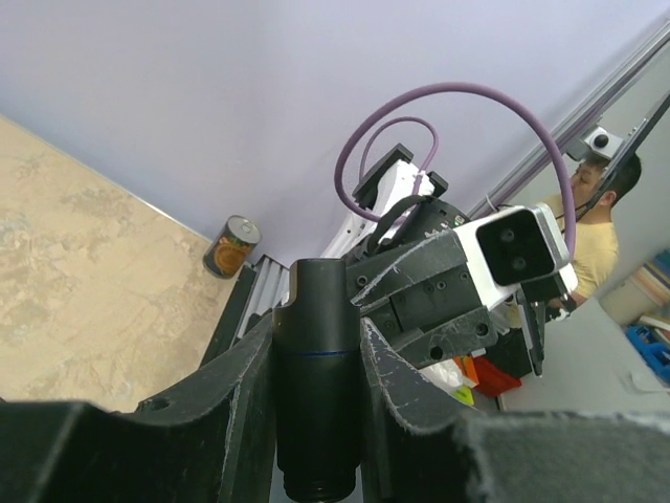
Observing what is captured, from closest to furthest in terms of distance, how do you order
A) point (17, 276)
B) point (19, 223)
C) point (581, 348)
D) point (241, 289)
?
point (17, 276) → point (19, 223) → point (241, 289) → point (581, 348)

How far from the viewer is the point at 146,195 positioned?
876 mm

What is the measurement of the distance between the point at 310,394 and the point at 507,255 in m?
0.183

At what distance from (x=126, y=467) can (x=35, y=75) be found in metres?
0.970

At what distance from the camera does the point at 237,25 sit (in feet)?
2.266

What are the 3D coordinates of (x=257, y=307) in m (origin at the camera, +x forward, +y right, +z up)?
(0.819, -0.170, -0.105)

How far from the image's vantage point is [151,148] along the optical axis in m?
0.819

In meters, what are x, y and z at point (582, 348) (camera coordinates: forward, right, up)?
(2.531, 1.507, -0.585)

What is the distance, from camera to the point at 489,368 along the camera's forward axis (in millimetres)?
2545

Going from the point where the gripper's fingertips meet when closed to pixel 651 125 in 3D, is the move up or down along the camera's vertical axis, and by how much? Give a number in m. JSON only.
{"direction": "up", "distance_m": 0.208}

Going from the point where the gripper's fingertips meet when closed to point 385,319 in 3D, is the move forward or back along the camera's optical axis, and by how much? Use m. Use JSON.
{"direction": "forward", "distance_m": 0.095}

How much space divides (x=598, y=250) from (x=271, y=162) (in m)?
1.291

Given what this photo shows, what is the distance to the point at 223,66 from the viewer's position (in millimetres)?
728

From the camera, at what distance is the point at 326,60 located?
28.00 inches

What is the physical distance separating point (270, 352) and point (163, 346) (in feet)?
1.946

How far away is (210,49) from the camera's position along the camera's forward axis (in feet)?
2.342

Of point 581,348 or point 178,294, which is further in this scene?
point 581,348

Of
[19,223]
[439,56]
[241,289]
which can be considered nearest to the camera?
[19,223]

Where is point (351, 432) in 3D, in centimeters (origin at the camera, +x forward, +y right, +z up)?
(10.4, 0.2, -4.5)

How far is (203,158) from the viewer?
32.44 inches

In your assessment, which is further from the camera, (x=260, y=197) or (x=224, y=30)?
(x=260, y=197)

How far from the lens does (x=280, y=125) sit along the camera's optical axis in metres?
0.778

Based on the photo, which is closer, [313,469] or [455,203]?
[313,469]

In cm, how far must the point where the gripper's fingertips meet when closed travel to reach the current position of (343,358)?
4.2

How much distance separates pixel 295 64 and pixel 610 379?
2487 millimetres

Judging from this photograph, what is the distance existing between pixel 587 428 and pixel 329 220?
86.0cm

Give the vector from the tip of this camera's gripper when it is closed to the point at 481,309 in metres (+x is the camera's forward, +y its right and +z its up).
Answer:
(0.085, 0.088, -0.007)
